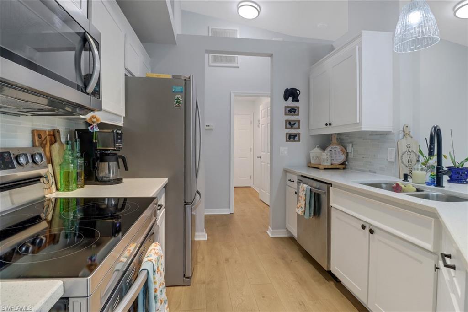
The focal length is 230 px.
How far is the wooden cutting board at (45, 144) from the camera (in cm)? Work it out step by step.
Edges: (43, 129), (48, 192)
Actual size ≈ 36.6 cm
Size in pixels = sqrt((48 - 43)^2 + (192 - 129)^2) = 63 px
Depth = focal length * actual size / size in pixels = 230 * 36.6 / 63 = 133.6 cm
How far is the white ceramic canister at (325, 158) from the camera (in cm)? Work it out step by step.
Edges: (325, 152), (325, 165)
Actual size ≈ 16.5 cm
Size in pixels = 165 - 152 = 13 px
Depth = focal length * actual size / size in pixels = 230 * 16.5 / 13 = 291.9 cm
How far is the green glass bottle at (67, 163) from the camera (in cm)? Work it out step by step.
Edges: (68, 140), (68, 191)
Actual size ≈ 31.0 cm
Size in pixels = 191 - 140 = 51 px
Depth = focal length * actual size / size in pixels = 230 * 31.0 / 51 = 139.8 cm
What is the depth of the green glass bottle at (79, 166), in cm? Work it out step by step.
Edges: (78, 138), (81, 188)
Actual size ≈ 32.8 cm
Size in pixels = sqrt((81 - 78)^2 + (188 - 138)^2) = 50 px
Depth = focal length * actual size / size in pixels = 230 * 32.8 / 50 = 150.9 cm
